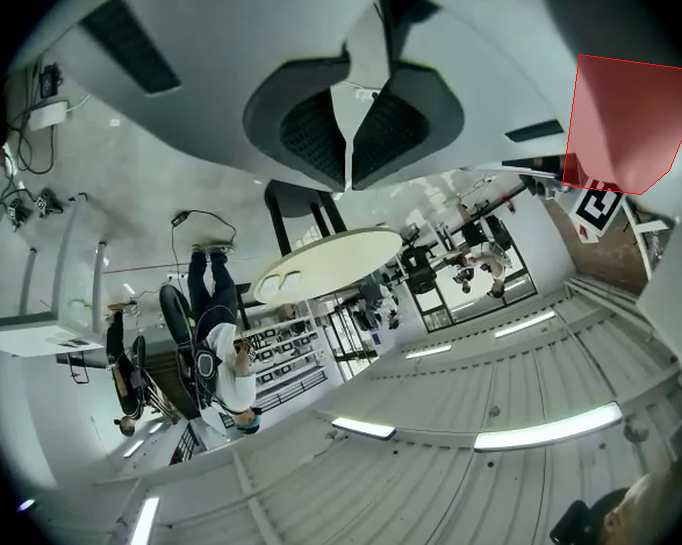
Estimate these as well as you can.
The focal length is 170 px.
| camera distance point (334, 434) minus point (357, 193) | 39 cm. |
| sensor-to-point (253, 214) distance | 175 cm. |
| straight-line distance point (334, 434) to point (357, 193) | 387 cm. |
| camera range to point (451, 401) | 254 cm. |
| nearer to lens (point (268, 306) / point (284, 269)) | Point (284, 269). |
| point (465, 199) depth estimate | 329 cm. |
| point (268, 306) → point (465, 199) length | 533 cm. |
